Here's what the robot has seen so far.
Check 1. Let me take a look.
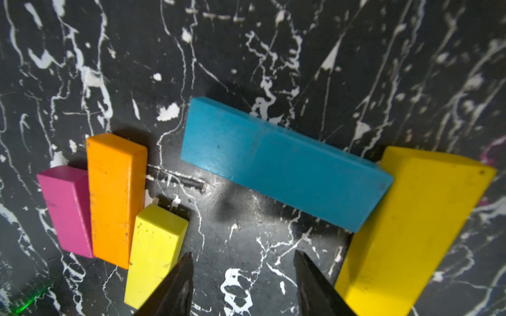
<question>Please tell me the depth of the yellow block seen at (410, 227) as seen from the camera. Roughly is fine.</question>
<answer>Its depth is about 3 inches.</answer>
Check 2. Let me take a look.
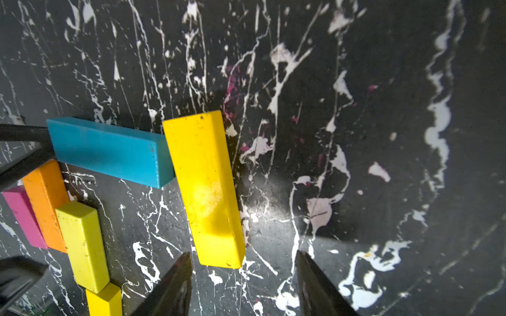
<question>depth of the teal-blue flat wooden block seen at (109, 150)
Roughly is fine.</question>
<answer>I'd estimate 4 inches.</answer>
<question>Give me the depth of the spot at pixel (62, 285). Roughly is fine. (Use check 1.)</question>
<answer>Maybe 7 inches.</answer>
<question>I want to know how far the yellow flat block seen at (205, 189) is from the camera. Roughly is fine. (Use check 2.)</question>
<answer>The yellow flat block seen at (205, 189) sits about 4 inches away.</answer>
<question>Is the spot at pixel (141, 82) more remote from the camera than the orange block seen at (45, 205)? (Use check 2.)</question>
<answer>No.</answer>
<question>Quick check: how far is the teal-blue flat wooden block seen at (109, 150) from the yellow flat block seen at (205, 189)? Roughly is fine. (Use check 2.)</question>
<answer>Just about 3 inches.</answer>
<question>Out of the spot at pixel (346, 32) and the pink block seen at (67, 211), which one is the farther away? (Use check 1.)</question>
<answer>I think the pink block seen at (67, 211).</answer>
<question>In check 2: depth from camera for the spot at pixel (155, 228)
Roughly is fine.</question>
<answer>Looks like 6 inches.</answer>
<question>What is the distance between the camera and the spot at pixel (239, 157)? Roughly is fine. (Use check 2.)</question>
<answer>That's 4 inches.</answer>
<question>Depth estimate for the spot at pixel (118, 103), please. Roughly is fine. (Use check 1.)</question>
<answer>About 4 inches.</answer>
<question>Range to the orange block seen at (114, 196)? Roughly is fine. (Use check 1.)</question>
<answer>Roughly 4 inches from the viewpoint.</answer>
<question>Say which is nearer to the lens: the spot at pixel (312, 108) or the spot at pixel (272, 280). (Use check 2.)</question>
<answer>The nearer one is the spot at pixel (312, 108).</answer>
